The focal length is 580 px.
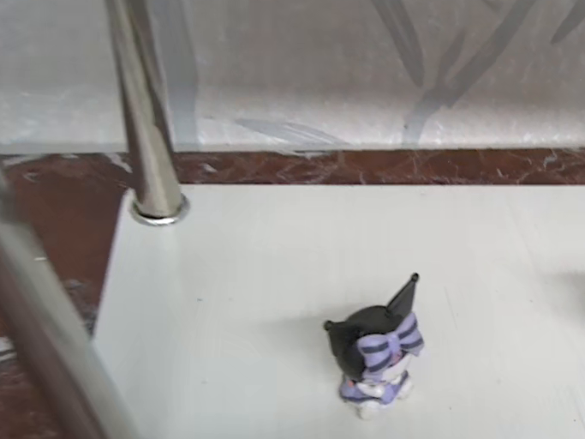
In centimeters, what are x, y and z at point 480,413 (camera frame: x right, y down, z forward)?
(9.3, 9.1, 26.9)

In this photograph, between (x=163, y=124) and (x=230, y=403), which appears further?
(x=163, y=124)

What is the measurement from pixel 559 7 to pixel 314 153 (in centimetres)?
26.0

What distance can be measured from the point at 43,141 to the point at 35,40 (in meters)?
0.082

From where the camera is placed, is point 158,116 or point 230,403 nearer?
point 230,403

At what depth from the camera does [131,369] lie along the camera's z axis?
0.982 feet

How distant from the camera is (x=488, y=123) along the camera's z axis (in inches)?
22.53

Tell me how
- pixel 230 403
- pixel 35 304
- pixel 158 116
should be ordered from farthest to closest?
pixel 158 116 → pixel 230 403 → pixel 35 304

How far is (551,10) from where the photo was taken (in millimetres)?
506

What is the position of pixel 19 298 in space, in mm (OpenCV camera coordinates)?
(-65, 20, 173)

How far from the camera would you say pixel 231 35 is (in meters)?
0.517

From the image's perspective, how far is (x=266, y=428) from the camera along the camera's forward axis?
27.3 cm

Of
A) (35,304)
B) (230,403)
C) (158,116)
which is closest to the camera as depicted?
(35,304)

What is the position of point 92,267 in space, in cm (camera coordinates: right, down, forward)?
(-12.4, 3.2, 44.1)

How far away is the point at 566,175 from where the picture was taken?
0.519 meters

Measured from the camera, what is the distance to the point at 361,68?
53.6 cm

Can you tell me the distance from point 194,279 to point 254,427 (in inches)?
3.69

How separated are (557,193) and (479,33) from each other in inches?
7.49

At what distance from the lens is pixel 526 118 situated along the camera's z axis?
572 millimetres

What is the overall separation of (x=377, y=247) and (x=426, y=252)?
0.030m

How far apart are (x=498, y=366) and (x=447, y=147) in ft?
1.087

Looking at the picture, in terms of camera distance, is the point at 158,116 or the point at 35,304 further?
the point at 158,116

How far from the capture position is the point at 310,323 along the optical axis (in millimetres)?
314
